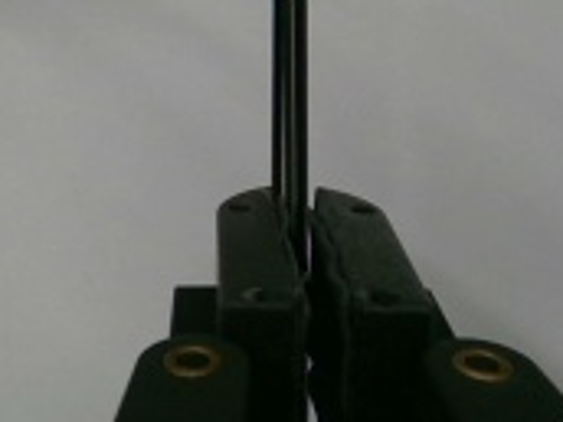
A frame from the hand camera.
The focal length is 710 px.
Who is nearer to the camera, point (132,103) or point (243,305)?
Point (243,305)
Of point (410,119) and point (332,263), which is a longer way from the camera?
Point (410,119)
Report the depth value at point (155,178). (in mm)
207 mm
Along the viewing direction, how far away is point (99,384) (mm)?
179 mm
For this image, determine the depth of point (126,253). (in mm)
196 mm
